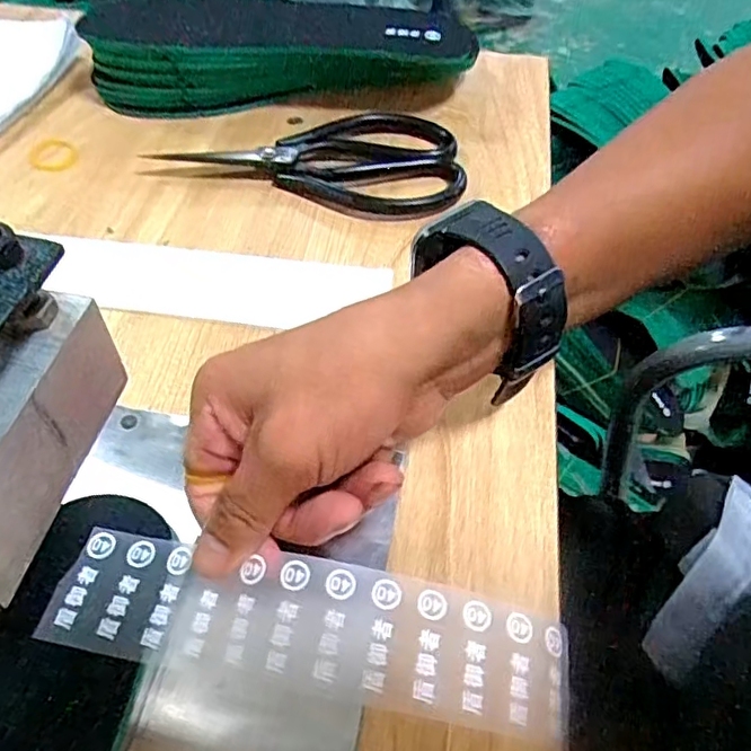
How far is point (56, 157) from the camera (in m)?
0.405
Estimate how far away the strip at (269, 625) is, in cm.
22.6
